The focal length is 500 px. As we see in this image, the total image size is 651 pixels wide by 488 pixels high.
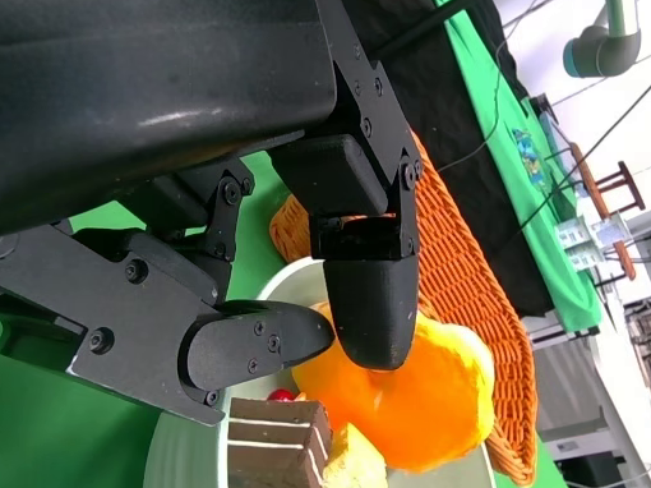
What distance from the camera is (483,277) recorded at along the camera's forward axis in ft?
1.55

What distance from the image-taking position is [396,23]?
2.880ft

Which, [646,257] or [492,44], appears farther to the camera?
[646,257]

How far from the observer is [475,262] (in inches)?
18.45

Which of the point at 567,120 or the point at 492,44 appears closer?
the point at 492,44

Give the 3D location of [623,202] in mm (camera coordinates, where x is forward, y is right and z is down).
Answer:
(1295, 793, -111)

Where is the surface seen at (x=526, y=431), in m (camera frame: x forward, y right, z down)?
(0.388, 0.160, 0.149)

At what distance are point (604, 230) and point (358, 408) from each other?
87.6 cm

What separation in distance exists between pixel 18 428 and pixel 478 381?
18.5 cm

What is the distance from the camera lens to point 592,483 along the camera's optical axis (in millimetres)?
1527

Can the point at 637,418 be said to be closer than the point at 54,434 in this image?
No

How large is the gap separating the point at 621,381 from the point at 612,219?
0.47m

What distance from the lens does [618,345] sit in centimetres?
130.0

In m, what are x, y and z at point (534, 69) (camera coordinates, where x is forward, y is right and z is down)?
(1.694, 0.715, -0.598)

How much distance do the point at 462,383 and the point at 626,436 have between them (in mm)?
1110

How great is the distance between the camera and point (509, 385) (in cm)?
43.6

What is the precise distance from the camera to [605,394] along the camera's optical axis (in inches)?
41.08

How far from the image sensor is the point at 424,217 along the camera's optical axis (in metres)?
0.47

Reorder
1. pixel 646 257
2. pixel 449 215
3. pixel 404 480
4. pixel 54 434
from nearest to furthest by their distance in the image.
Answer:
pixel 54 434 → pixel 404 480 → pixel 449 215 → pixel 646 257

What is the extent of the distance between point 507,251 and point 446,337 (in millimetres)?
816

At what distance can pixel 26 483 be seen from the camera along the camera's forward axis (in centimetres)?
19.0

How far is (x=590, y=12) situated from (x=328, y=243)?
1.81m

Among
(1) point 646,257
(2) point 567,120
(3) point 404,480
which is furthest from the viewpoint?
(2) point 567,120
